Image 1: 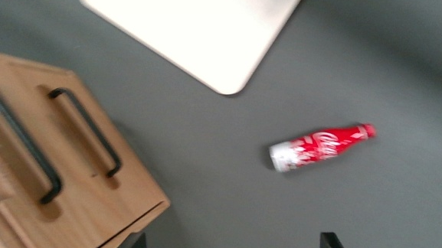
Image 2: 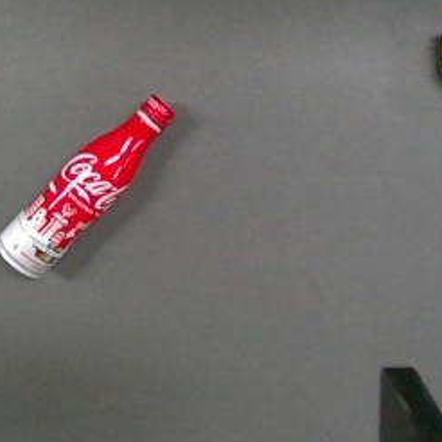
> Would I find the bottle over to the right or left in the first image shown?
Right.
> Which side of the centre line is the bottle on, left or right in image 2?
Left.
